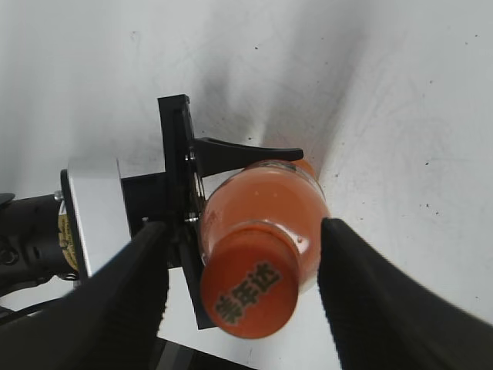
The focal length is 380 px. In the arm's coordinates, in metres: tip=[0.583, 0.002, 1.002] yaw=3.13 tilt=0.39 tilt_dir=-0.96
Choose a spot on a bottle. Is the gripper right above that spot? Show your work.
Bottle: at (263, 217)
Where the gripper would land: (244, 250)
Offset right in the image ≈ 0.002 m
Offset up in the image ≈ 0.005 m
Image right, in the arm's axes = (cos(yaw), sin(yaw)) = (cos(3.13), sin(3.13)) = (-1.000, 0.012)
Image up, in the arm's axes = (-sin(yaw), cos(yaw)) = (-0.012, -1.000)
Move = offset right × image right + offset up × image up = 0.002 × (-1.000, 0.012) + 0.005 × (-0.012, -1.000) = (-0.002, -0.005) m
New position = tip + move = (0.583, 0.002) + (-0.002, -0.005) = (0.581, -0.003) m
Distance to move = √((-0.002)² + (-0.005)²) = 0.005 m
Lined up (within 0.02 m)? 0.005 < 0.02, so yes
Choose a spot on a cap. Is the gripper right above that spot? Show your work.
Cap: at (250, 283)
Where the gripper would land: (244, 250)
Offset right in the image ≈ 0.004 m
Offset up in the image ≈ -0.006 m
Image right, in the arm's axes = (cos(yaw), sin(yaw)) = (cos(3.13), sin(3.13)) = (-1.000, 0.012)
Image up, in the arm's axes = (-sin(yaw), cos(yaw)) = (-0.012, -1.000)
Move = offset right × image right + offset up × image up = 0.004 × (-1.000, 0.012) + (-0.006) × (-0.012, -1.000) = (-0.004, 0.006) m
New position = tip + move = (0.583, 0.002) + (-0.004, 0.006) = (0.579, 0.008) m
Distance to move = √((-0.004)² + 0.006²) = 0.007 m
Lined up (within 0.02 m)? 0.007 < 0.02, so yes
